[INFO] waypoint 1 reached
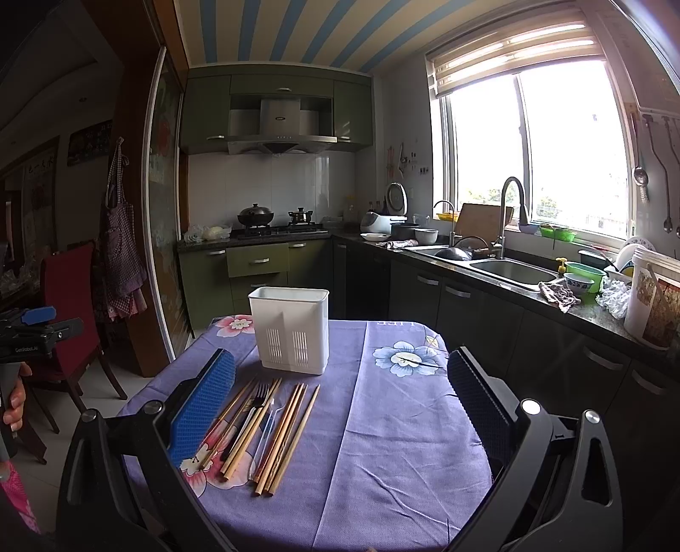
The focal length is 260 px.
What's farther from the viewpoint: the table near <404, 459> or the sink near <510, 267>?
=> The sink.
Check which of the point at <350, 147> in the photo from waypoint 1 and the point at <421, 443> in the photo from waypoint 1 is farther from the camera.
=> The point at <350, 147> in the photo from waypoint 1.
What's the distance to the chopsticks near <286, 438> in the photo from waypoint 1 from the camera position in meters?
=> Approx. 0.33 m.
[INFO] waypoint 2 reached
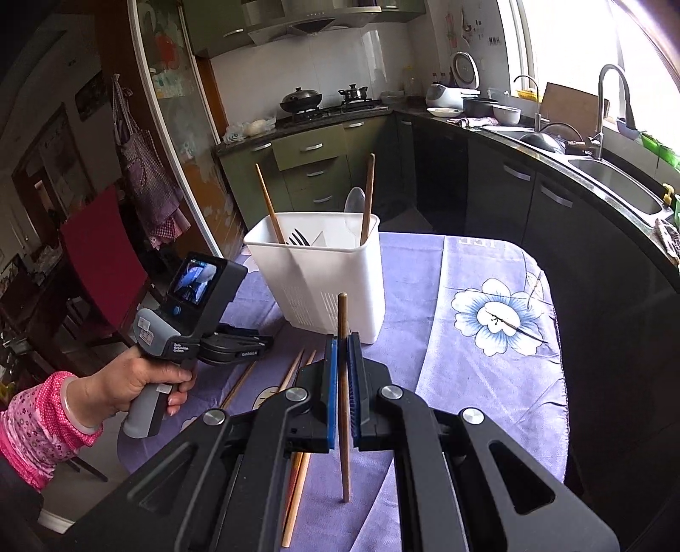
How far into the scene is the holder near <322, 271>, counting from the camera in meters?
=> Approx. 0.26 m.
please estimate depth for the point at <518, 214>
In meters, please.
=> Approx. 0.74 m.
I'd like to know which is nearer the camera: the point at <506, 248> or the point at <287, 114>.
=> The point at <506, 248>.
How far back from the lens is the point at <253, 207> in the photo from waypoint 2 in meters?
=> Approx. 1.89 m.
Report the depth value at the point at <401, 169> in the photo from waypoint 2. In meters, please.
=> Approx. 1.84 m.
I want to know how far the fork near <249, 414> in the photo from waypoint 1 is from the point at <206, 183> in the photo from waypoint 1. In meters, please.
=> Approx. 2.40 m.
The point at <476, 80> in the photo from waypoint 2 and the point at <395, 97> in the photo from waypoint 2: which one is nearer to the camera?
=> The point at <476, 80> in the photo from waypoint 2.
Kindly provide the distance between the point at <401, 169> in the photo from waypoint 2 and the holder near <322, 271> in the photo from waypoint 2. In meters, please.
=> Approx. 1.86 m.
